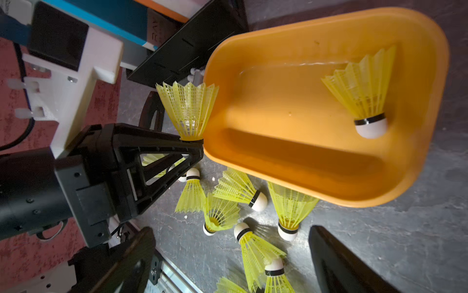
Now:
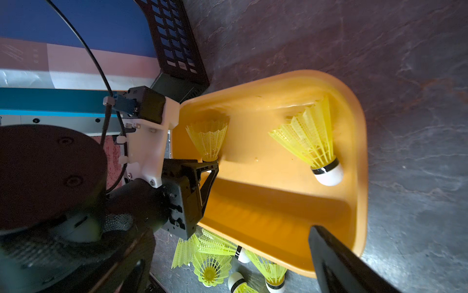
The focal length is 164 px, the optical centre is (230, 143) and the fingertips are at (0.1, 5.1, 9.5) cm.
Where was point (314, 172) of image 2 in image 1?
[356, 122]
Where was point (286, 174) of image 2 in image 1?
[320, 129]
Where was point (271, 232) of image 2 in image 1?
[300, 177]
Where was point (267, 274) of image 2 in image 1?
[286, 215]
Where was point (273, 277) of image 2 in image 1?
[292, 219]
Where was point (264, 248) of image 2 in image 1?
[296, 183]
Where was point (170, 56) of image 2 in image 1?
out of view
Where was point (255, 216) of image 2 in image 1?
[279, 166]
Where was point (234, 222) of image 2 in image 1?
[260, 166]
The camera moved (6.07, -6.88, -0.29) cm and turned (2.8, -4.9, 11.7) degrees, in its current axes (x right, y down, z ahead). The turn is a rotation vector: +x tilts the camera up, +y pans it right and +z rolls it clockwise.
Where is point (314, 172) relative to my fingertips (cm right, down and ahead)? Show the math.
Match in image 1: (356, 122)
Lens distortion: small
Without the rotation = (356, 122) rotated by (-2.8, 4.9, -11.7) degrees = (372, 101)
Disparity in y = 101 - 172 = -71 px
Pixels from centre = 101 - 143 = -42 px
Depth = (focal length * move down - pixels from centre * move ahead) / disparity = (164 * (-6.88) - (-42) * (-0.29)) / (-71) = (-1128.32 - 12.18) / (-71) = -1140.5 / (-71) = 16.1 cm
Right of the camera ≈ 8.2 cm
Down from the camera ≈ 2.6 cm
Offset = (right, down, depth) - fingertips = (8.2, 2.6, 16.1) - (0.1, 5.1, 9.5) = (8.1, -2.5, 6.6) cm
Would the fingertips close on that exact spot? no
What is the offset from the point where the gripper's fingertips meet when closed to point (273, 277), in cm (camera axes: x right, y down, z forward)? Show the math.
Match in image 1: (292, 219)
Lens distortion: small
Without the rotation = (292, 219) rotated by (-2.8, 4.9, -11.7) degrees = (326, 216)
Disparity in y = 216 - 277 = -61 px
Pixels from centre = 216 - 143 = 73 px
Depth = (focal length * move down - pixels from centre * move ahead) / disparity = (164 * (-6.88) - 73 * (-0.29)) / (-61) = (-1128.32 - (-21.17)) / (-61) = -1107.15 / (-61) = 18.2 cm
Right of the camera ≈ 4.8 cm
Down from the camera ≈ 13.9 cm
Offset = (right, down, depth) - fingertips = (4.8, 13.9, 18.2) - (0.1, 5.1, 9.5) = (4.7, 8.8, 8.7) cm
Would the fingertips close on that exact spot? no
